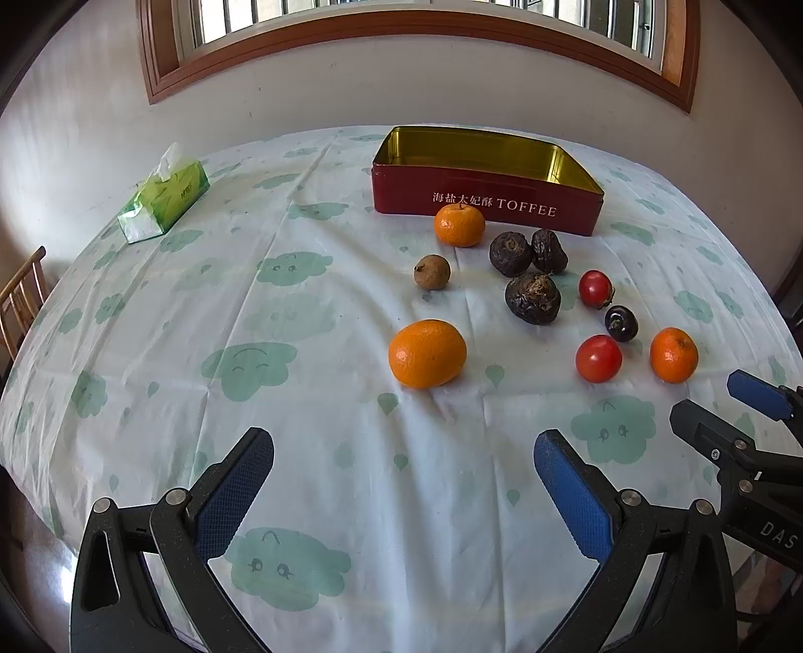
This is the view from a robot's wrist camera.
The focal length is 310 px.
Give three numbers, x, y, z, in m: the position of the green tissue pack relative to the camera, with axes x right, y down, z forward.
[-0.323, -0.210, 0.300]
